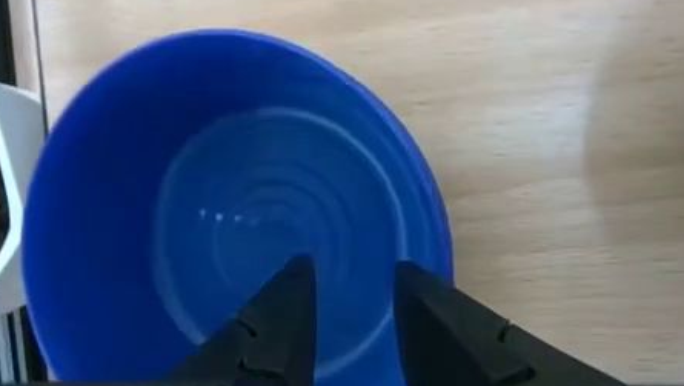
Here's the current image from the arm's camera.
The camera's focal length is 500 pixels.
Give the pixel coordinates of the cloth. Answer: I don't see any cloth in this image.
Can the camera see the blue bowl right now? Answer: yes
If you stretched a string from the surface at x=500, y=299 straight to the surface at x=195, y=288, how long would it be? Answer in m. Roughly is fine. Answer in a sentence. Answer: Measured point to point, the surface at x=500, y=299 and the surface at x=195, y=288 are 0.10 metres apart.
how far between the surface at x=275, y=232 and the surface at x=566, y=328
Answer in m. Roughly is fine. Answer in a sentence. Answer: Measured in 3D, the distance from the surface at x=275, y=232 to the surface at x=566, y=328 is 0.10 metres.
